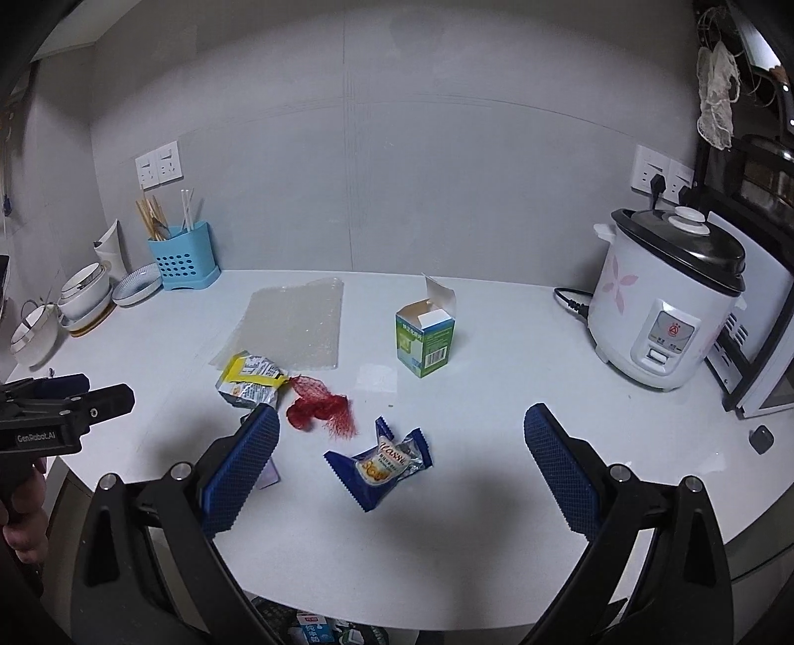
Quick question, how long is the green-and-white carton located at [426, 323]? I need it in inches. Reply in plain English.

The longest measurement of the green-and-white carton located at [426, 323] is around 4.7 in.

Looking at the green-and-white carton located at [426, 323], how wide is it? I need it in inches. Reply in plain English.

The green-and-white carton located at [426, 323] measures 2.7 in across.

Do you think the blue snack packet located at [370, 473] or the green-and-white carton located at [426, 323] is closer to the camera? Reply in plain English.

Comparing the blue snack packet located at [370, 473] with the green-and-white carton located at [426, 323], the nearer to the camera is the blue snack packet.

